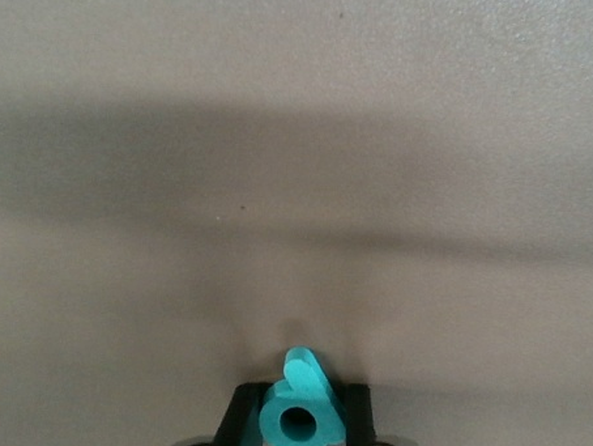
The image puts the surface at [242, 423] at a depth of 13.9cm.
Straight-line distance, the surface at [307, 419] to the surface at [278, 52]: 10.8cm.
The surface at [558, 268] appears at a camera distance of 13.7cm.
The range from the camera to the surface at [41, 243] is 14.8cm.
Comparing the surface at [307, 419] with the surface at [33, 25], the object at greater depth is the surface at [307, 419].
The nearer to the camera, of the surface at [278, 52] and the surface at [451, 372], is the surface at [278, 52].
